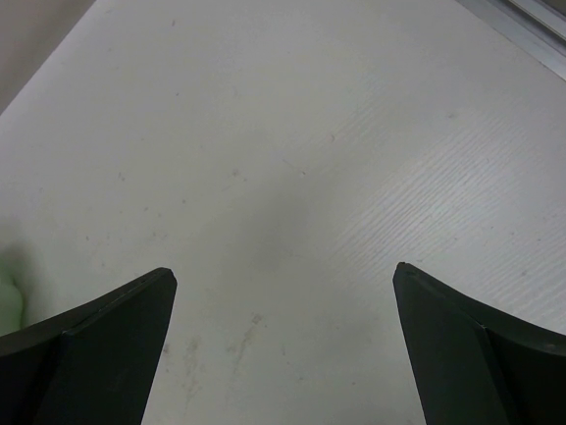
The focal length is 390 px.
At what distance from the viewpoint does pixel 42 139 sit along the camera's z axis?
49.3 cm

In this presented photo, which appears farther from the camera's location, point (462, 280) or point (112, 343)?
point (462, 280)

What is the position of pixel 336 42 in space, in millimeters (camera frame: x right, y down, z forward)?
(47, -146, 335)

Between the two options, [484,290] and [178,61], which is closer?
[484,290]

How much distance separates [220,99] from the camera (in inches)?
14.92

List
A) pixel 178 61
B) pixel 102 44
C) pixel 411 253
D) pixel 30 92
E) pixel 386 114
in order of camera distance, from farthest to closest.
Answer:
pixel 30 92 → pixel 102 44 → pixel 178 61 → pixel 386 114 → pixel 411 253

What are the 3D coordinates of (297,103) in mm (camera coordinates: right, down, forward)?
(13, -95, 339)

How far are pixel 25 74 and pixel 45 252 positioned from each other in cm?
26.3

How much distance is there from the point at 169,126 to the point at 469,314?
1.210 feet

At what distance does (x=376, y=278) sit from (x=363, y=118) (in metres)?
0.13

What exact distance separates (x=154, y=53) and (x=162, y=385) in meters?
0.34

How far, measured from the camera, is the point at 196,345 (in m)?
0.33

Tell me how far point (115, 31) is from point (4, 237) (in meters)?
0.29

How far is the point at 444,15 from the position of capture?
0.978 ft

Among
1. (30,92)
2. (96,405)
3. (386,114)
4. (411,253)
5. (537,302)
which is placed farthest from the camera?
(30,92)

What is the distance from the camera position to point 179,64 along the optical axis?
1.360ft

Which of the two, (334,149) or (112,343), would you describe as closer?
(112,343)

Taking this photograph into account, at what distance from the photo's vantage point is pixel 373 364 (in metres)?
0.27

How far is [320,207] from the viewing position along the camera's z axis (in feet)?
1.01

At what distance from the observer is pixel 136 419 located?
0.376 feet

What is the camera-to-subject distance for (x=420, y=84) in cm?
29.5

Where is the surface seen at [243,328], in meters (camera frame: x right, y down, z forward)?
(-0.032, 0.096, 0.317)

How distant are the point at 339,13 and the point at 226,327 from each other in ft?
0.95
